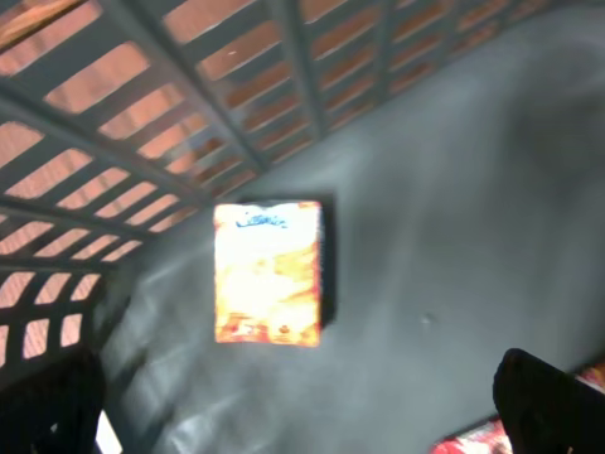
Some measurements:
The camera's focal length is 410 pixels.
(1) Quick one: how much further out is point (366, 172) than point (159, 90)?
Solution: about 11.1 cm
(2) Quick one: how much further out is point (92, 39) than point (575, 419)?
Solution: about 2.8 cm
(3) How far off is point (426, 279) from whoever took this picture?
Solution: about 23.0 cm
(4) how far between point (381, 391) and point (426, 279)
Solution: about 6.7 cm
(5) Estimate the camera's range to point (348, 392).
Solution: about 22.9 cm
